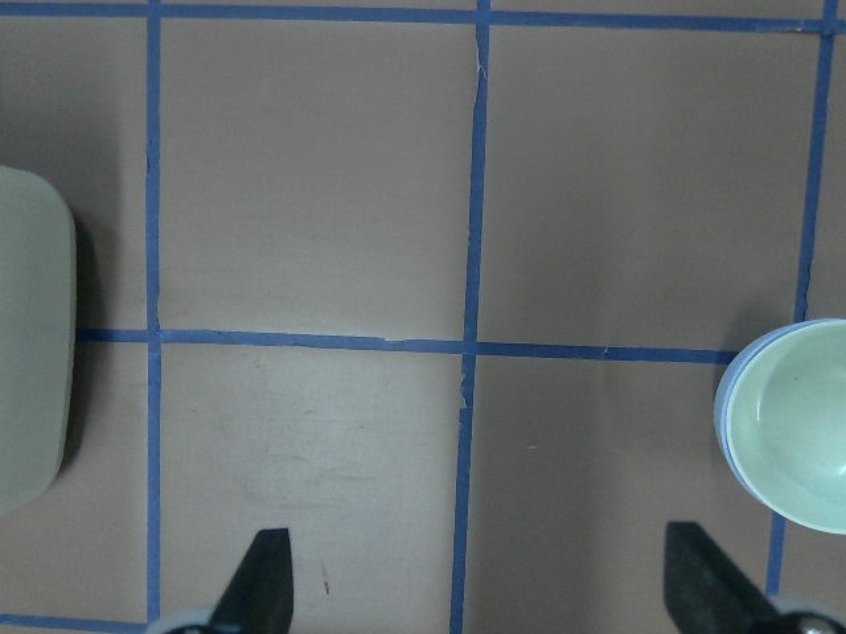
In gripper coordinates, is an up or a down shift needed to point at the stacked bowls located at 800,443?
down
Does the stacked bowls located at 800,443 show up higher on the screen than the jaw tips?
yes
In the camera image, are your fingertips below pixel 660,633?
no
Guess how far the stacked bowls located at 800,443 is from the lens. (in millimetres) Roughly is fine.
447 mm
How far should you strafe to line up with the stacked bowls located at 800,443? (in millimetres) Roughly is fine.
259 mm right
